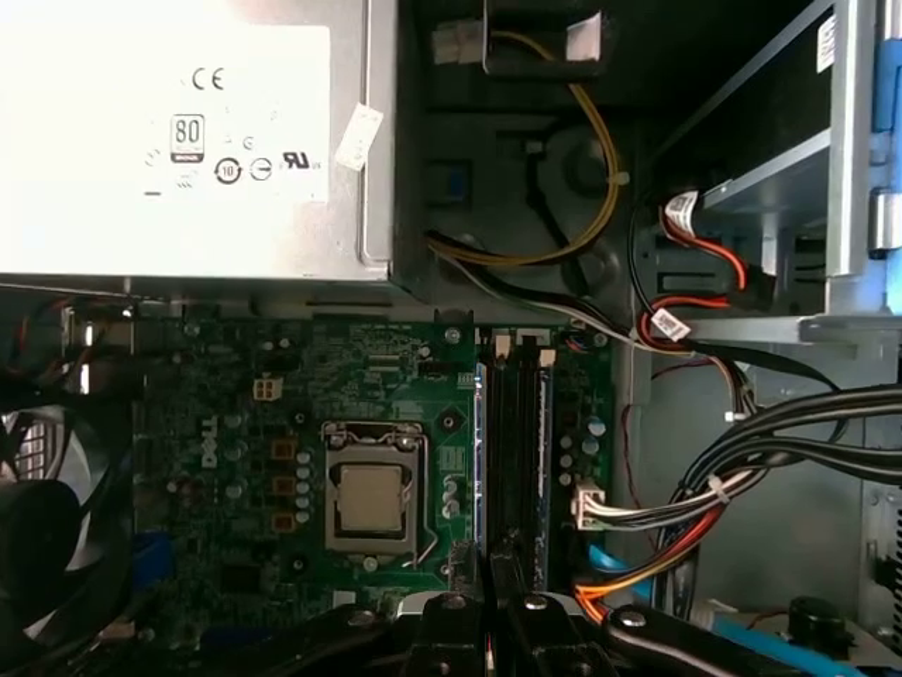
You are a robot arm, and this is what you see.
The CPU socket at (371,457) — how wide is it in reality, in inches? approximately 1.8 in
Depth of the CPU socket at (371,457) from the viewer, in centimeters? approximately 27.5 cm
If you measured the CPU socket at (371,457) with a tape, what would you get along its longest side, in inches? approximately 2.6 in
